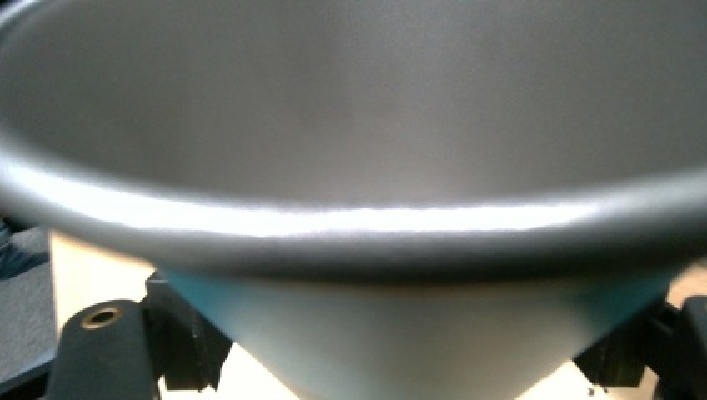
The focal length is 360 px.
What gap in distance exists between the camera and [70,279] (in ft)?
0.805

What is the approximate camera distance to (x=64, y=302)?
23.3 centimetres

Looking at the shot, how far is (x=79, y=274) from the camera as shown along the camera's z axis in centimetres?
24.8

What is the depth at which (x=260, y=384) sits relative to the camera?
0.618 feet

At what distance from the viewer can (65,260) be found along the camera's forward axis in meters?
0.257
